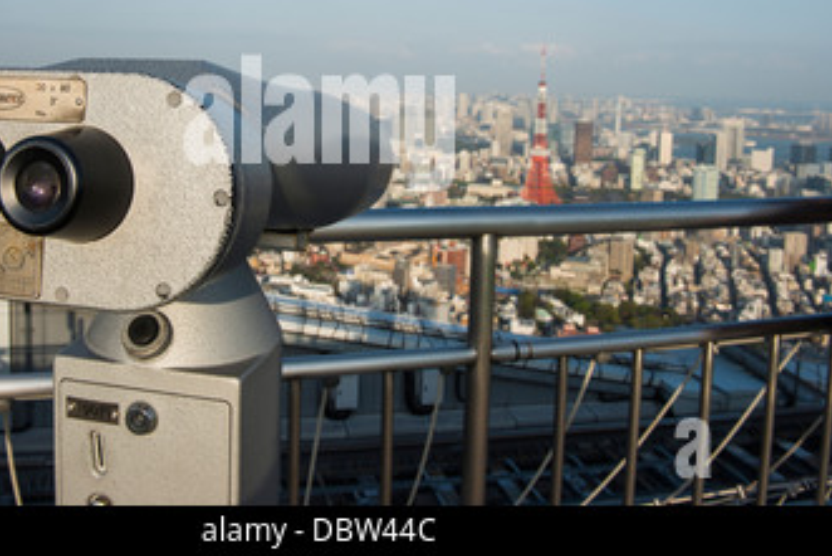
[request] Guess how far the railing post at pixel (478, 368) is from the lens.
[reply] It's roughly 1708 mm from the lens.
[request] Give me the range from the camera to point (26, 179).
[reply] Depth: 945 mm.
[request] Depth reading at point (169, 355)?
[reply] I'd say 1064 mm.
